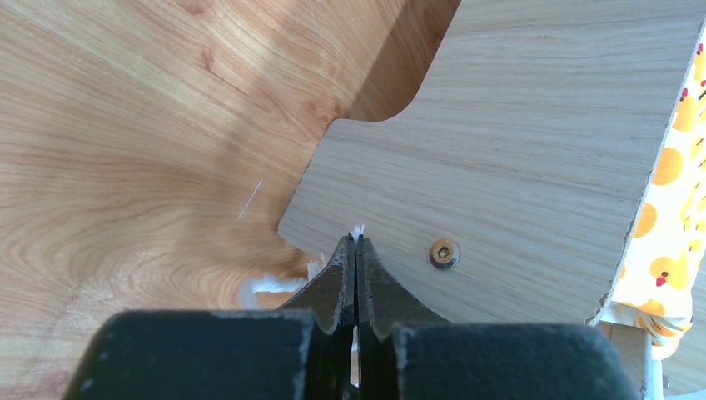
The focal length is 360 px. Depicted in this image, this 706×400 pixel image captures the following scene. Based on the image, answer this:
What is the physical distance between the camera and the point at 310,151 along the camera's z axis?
0.202 meters

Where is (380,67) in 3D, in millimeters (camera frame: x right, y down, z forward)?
(13, -85, 226)

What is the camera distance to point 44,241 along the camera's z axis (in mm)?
124

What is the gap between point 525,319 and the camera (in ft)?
0.371

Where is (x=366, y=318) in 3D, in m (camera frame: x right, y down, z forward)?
(0.001, 0.023, 0.072)

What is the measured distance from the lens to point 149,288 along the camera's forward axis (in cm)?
15.4

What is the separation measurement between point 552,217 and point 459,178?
0.125 feet

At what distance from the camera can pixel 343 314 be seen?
0.076 meters

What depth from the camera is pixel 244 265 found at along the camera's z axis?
187 mm

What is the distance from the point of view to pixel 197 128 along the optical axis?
0.154 meters

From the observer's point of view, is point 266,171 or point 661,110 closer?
point 661,110

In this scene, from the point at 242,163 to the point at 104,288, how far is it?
0.076 meters

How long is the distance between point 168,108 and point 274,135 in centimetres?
5.1

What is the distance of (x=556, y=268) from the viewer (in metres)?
0.114

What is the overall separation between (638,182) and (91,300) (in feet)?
0.652

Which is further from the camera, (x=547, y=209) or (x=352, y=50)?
(x=352, y=50)

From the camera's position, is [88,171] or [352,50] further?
[352,50]
